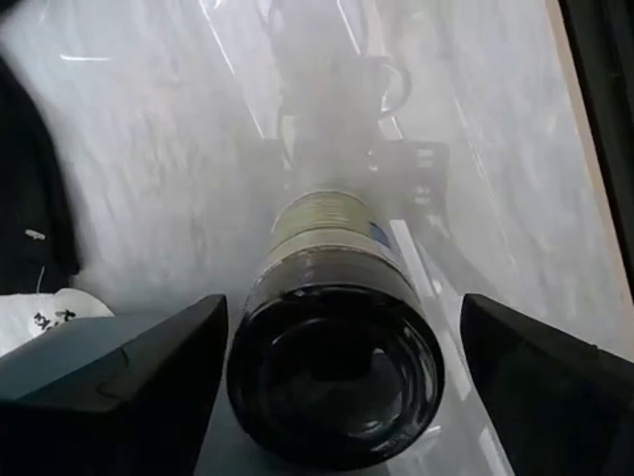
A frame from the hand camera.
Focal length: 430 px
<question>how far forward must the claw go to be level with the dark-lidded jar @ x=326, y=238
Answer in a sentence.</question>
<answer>Ignoring sideways offset, the dark-lidded jar @ x=326, y=238 is ahead of the fingertips along the tool axis by 0.4 inches.</answer>
